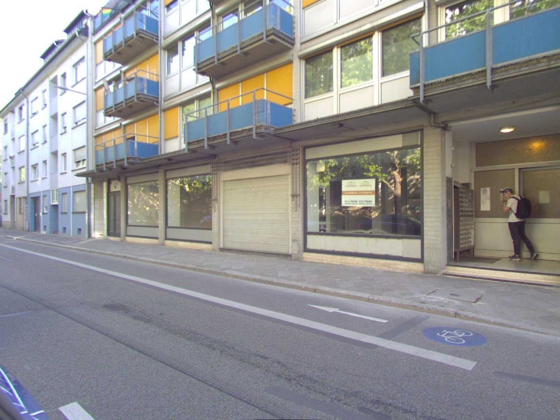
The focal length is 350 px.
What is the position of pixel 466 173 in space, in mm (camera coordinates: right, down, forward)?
(5083, -960, 9426)

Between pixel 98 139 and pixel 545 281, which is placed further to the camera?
pixel 98 139

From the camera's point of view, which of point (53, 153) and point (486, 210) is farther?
point (53, 153)

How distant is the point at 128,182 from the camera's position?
60.6ft

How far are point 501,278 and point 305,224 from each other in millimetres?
5076

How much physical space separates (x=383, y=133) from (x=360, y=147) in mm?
780

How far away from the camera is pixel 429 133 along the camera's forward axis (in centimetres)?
784

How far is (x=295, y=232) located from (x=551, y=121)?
6762mm

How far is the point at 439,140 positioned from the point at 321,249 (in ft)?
13.8

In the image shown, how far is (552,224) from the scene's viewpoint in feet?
27.5

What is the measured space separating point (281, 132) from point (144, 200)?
40.2 feet

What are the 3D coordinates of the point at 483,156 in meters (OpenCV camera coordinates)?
(5.50, -1.40, 9.34)

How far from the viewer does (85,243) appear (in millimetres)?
18828

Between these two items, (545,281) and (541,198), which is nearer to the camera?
(545,281)

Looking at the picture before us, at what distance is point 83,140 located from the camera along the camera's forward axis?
73.3 ft

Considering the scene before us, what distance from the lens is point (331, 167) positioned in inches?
466

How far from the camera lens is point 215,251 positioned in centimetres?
1314

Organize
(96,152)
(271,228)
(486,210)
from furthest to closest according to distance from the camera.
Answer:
(96,152), (271,228), (486,210)

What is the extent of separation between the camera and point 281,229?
11.0 meters

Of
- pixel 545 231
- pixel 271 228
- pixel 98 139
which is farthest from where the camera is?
pixel 98 139

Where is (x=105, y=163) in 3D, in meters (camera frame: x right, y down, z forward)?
(-8.25, -2.14, 16.66)

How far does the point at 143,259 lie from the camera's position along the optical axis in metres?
12.2

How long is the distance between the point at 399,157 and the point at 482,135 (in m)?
2.10
